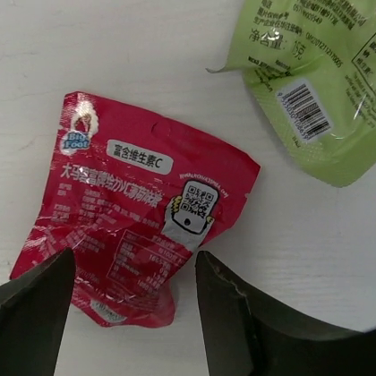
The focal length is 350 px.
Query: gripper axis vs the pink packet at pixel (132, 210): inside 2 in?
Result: yes
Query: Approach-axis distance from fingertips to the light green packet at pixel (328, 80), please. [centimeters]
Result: 3.5
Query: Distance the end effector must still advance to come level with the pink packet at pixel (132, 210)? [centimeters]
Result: 1.2
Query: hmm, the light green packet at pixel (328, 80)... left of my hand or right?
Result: right
